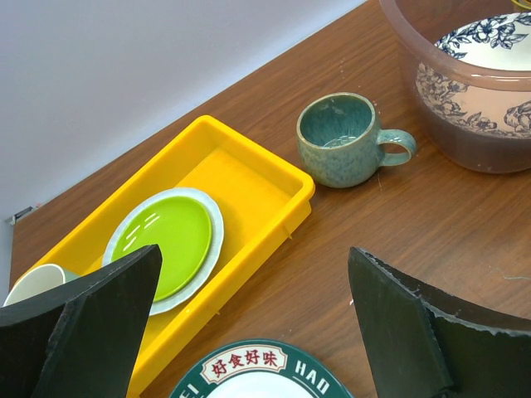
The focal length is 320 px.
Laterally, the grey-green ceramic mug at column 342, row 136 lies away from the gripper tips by 0.109 metres to the right.
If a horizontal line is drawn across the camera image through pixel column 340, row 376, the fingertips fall above it.
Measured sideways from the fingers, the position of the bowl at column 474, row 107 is 0.195 metres to the right.
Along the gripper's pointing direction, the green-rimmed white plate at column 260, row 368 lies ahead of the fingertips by 0.006 metres.
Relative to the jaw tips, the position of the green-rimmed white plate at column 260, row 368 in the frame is lower.
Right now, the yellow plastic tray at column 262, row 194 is 0.313 metres from the gripper tips.
